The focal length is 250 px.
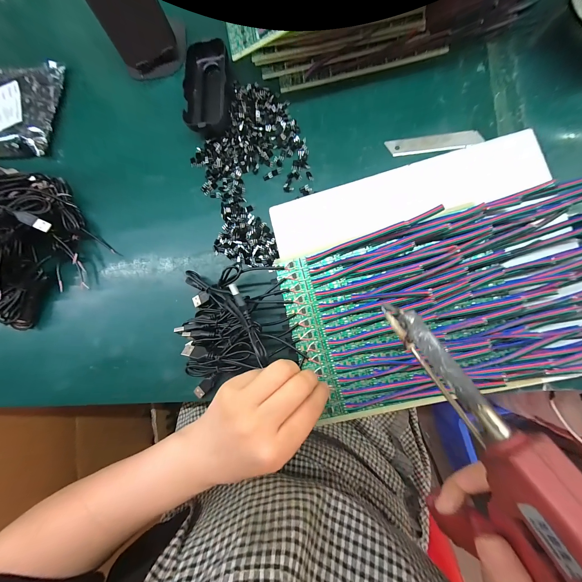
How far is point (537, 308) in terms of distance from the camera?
0.196 meters

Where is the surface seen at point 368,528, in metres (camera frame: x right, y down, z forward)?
(0.058, 0.178, 0.185)

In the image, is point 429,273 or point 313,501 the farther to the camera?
point 429,273

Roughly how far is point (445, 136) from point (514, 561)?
35.0cm

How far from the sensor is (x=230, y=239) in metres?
0.297

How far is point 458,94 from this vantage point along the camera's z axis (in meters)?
0.275

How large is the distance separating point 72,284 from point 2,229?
0.310 feet

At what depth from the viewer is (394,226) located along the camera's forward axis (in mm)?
224

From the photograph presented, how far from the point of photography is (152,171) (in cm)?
32.9

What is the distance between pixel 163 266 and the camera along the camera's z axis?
31.3 cm

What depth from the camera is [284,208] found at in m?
0.256

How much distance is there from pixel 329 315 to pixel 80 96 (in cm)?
46.4

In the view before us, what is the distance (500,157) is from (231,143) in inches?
11.27

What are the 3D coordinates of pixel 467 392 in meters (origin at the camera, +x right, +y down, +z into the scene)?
(0.102, 0.058, 0.142)

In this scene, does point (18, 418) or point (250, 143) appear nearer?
point (250, 143)

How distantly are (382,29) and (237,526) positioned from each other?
0.483 m

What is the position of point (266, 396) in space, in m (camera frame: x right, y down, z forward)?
(-0.017, 0.074, 0.174)

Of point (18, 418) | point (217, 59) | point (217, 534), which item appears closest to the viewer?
point (217, 534)

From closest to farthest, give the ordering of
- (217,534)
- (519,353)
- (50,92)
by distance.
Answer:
(217,534)
(519,353)
(50,92)

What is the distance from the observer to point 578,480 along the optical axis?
0.371ft

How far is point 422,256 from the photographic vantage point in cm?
22.5

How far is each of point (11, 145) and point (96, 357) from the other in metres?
0.324
